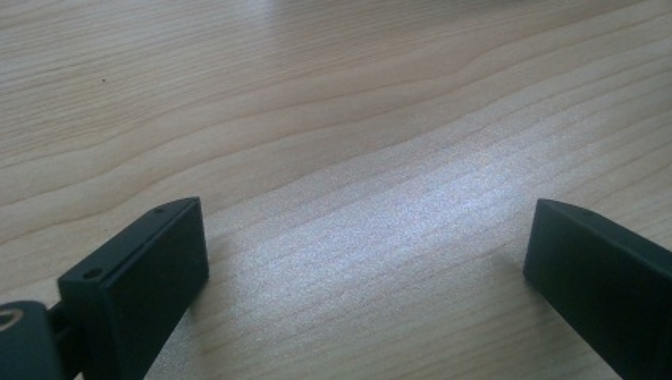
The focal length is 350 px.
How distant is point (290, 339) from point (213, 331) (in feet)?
0.07

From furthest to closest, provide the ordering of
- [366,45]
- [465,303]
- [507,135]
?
[366,45] > [507,135] > [465,303]

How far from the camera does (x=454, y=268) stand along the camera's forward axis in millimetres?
99

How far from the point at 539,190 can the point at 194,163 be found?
0.373 feet

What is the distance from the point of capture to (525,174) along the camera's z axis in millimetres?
113

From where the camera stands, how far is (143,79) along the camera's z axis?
0.434 feet

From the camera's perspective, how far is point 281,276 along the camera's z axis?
3.86 inches

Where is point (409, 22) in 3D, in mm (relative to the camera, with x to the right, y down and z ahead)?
(32, -72, 147)

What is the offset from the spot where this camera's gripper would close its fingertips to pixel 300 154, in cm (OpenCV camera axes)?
(-2.2, -2.0, 0.3)

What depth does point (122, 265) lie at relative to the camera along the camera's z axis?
5.8 cm

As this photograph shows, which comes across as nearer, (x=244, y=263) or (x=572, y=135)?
(x=244, y=263)

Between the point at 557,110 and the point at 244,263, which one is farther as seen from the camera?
the point at 557,110

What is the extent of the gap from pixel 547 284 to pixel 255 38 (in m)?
0.14

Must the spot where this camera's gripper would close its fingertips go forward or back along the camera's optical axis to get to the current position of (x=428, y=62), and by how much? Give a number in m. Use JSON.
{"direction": "forward", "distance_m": 0.023}

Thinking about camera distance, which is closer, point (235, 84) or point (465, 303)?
point (465, 303)

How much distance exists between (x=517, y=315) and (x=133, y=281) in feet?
0.30

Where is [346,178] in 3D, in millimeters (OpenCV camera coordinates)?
(3, -4, 113)

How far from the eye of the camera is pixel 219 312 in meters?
0.09

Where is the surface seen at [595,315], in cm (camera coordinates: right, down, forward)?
(5.1, 2.5, 6.8)

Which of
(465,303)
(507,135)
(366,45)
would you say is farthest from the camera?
(366,45)

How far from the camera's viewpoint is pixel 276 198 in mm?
109

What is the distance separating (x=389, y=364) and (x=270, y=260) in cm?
4.3

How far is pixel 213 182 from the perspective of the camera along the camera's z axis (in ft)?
0.37

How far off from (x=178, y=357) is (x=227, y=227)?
3.7 centimetres

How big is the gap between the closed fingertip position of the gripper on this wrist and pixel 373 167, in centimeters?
1.5

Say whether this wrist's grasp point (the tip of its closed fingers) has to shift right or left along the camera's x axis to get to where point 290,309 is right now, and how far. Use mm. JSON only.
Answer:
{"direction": "left", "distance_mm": 22}

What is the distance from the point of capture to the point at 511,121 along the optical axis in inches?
4.84
